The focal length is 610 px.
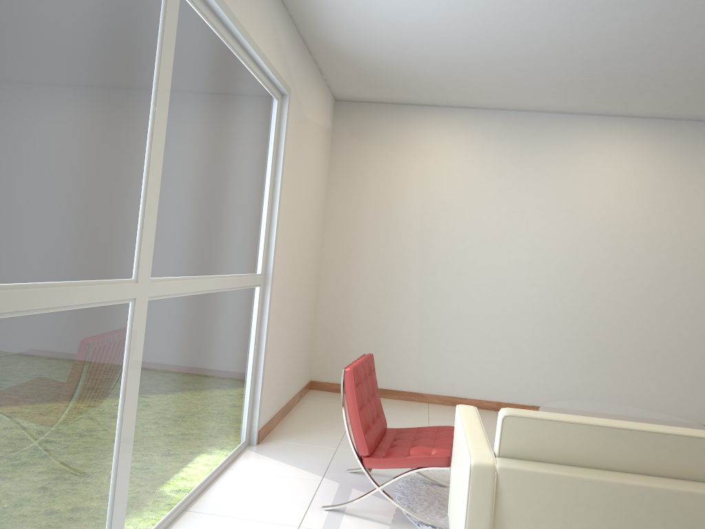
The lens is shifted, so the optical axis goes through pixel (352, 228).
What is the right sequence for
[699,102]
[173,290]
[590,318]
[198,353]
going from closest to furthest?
1. [173,290]
2. [198,353]
3. [699,102]
4. [590,318]

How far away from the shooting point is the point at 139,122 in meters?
2.49

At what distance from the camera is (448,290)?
6508mm

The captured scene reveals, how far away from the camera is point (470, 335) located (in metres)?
6.45

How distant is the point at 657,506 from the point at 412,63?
13.3 ft

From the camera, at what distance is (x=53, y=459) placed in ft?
6.83

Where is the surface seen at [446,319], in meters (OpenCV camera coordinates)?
(1.00, 0.97, 6.49)

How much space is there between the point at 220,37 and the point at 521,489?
8.63 feet

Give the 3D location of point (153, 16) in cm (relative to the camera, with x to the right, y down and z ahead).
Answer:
(-83, -88, 254)

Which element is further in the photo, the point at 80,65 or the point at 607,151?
the point at 607,151

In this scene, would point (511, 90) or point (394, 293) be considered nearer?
point (511, 90)

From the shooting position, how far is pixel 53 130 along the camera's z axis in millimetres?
1937

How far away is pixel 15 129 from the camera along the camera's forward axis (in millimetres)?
1761

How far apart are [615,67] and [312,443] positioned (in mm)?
3881

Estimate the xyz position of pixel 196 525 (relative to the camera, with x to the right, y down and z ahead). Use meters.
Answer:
(-0.81, 1.53, 3.15)

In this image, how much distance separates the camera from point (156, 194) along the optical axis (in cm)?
267

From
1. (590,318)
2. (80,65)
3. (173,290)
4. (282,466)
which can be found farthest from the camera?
(590,318)

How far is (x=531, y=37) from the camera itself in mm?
4522

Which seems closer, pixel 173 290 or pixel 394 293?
pixel 173 290

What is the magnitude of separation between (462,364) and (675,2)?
399 centimetres

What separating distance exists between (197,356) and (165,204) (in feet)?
3.25

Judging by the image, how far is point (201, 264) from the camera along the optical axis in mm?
3308

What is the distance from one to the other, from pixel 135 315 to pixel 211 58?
1.43m
